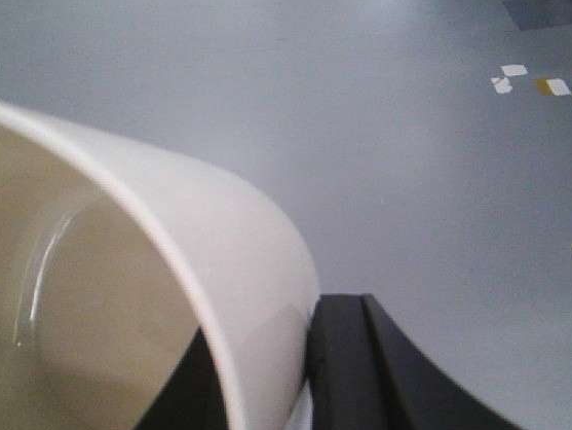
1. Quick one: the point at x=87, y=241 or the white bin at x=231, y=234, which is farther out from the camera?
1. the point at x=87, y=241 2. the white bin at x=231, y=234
1
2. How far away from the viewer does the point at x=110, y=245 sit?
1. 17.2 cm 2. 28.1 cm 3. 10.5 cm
1
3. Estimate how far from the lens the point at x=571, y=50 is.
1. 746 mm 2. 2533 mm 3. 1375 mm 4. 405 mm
3
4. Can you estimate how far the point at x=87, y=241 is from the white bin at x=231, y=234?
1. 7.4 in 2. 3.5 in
2
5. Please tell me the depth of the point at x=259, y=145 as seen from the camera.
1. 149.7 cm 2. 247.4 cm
1
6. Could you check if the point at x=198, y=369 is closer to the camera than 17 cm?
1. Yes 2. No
1
